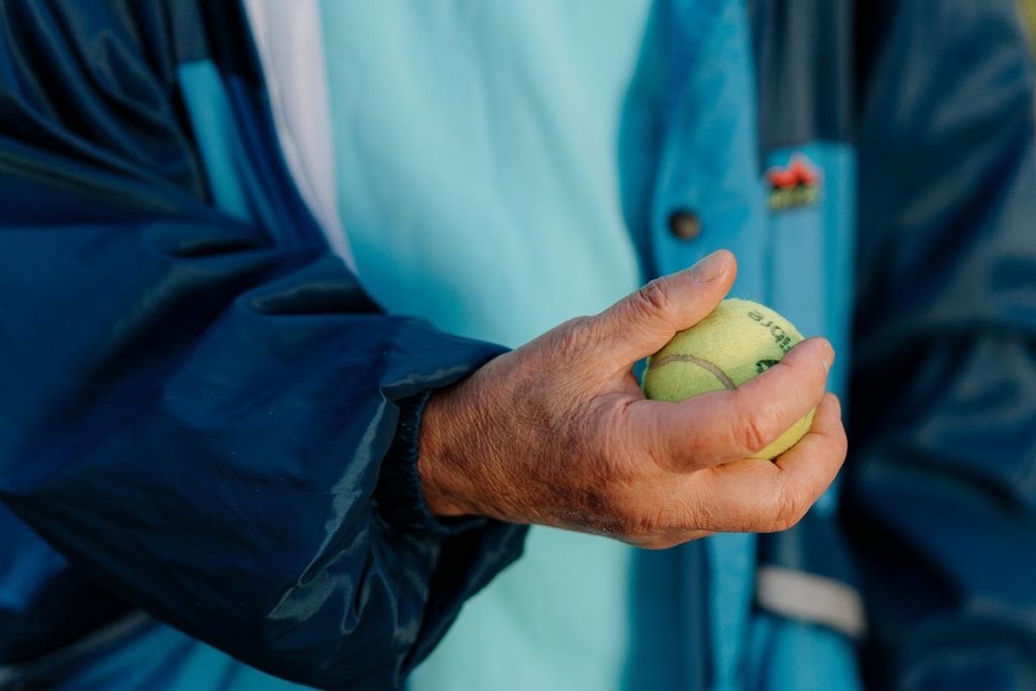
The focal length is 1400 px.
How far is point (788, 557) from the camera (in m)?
0.745
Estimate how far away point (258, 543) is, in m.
0.549
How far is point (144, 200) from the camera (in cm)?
61.3
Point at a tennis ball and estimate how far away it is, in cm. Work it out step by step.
Location: (724, 359)
Opposite edges: (650, 359), (801, 339)
Apparent size = sqrt((801 - 650)**2 + (359 - 339)**2) = 152 px
True size ~ 6.2 cm
Distance = focal length * true size / apparent size = 1400 * 6.2 / 152 = 57.1 cm
